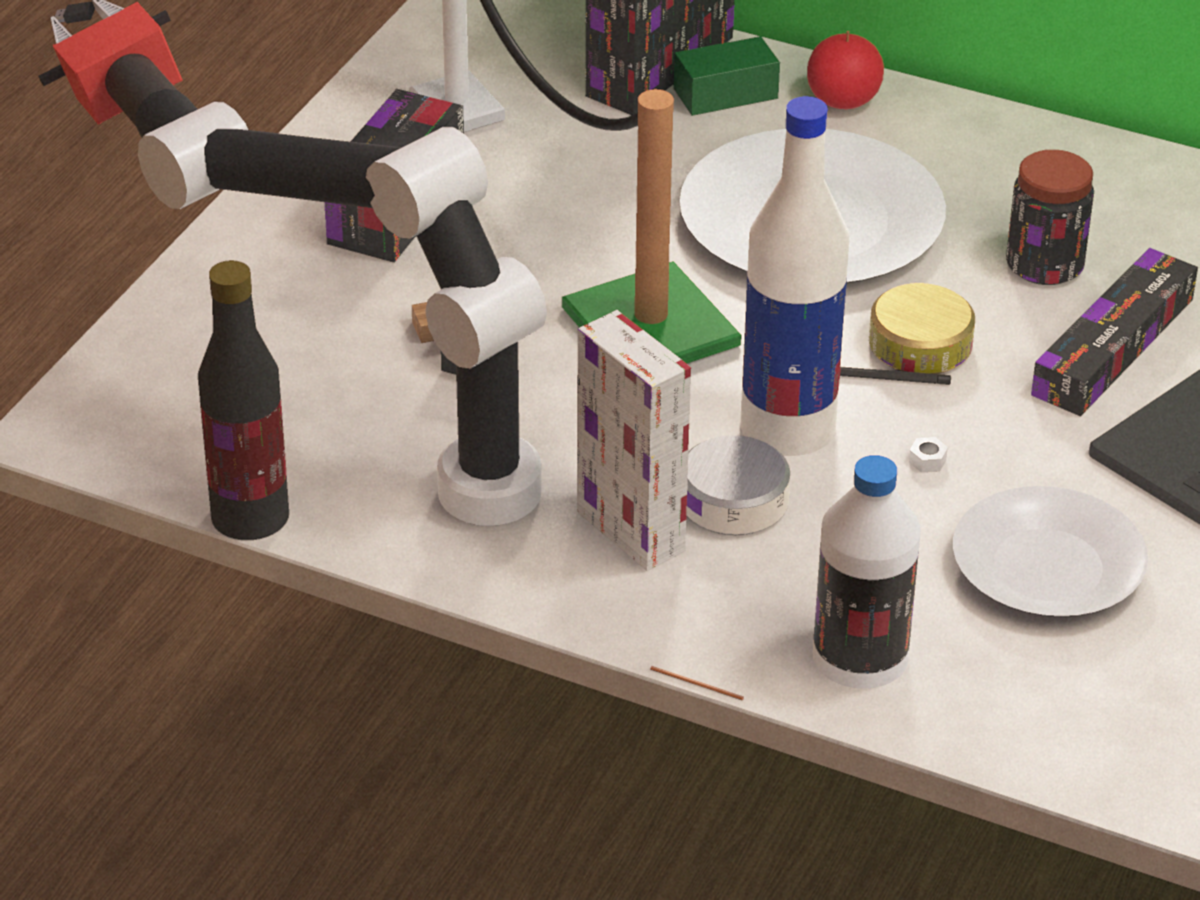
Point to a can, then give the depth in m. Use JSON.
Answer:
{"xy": [736, 485], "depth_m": 2.406}

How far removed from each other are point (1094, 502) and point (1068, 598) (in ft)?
0.32

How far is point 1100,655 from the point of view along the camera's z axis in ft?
7.60

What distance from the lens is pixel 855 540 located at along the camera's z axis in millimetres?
2210

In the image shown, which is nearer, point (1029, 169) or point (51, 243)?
point (1029, 169)

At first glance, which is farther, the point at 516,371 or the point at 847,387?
the point at 847,387

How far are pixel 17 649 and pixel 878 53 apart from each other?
1182mm

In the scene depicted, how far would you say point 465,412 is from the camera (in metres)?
2.38

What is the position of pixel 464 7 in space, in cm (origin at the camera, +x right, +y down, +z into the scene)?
(-11.8, -38.7, 277.6)

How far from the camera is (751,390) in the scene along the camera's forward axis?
2467 millimetres

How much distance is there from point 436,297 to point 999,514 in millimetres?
464

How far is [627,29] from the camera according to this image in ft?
9.16

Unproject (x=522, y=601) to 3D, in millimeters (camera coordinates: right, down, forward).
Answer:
(-58, 112, 2357)

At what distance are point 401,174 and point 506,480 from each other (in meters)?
0.27

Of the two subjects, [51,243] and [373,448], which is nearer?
[373,448]

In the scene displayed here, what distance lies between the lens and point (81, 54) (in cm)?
250.2

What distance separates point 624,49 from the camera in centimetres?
280.8

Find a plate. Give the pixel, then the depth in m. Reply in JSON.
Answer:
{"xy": [1050, 550], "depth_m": 2.399}

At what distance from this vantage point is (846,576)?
2.23 metres
